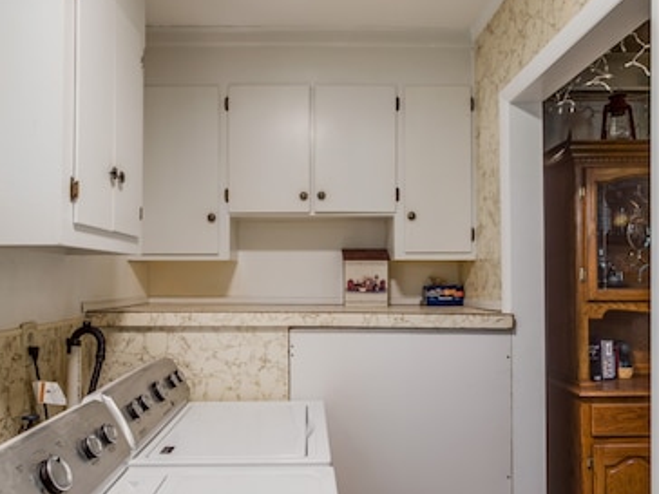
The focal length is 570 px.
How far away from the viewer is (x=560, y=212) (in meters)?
2.93

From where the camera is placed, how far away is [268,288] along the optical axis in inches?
112

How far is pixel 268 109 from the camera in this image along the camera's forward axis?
2571 millimetres

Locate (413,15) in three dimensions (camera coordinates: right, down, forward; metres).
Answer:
(0.35, -0.96, 2.43)

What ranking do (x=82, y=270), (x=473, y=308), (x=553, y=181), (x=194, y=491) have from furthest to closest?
(x=553, y=181)
(x=473, y=308)
(x=82, y=270)
(x=194, y=491)

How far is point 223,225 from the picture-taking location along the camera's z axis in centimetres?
256

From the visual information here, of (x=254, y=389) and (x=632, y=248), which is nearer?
(x=254, y=389)

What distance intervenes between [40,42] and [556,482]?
9.55 ft

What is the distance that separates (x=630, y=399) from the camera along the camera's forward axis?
2.66 metres

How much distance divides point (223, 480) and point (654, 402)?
3.15 ft

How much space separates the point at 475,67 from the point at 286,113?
2.85ft

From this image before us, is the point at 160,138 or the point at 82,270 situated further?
the point at 160,138

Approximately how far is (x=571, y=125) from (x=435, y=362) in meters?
1.64

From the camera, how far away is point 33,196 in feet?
4.22

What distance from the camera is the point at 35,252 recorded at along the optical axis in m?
1.66

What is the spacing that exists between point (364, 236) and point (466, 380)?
0.96 m

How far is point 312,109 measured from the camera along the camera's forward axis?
257cm

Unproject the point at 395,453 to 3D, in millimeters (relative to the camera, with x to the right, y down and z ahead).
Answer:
(253, 797, 2160)

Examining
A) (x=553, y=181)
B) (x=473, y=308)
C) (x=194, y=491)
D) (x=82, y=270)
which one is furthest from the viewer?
(x=553, y=181)

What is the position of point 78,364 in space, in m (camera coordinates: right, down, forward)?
(-0.77, 0.36, 1.71)

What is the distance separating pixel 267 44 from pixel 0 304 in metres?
1.65

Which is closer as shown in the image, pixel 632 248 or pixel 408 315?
pixel 408 315

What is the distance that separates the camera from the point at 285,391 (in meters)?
2.15
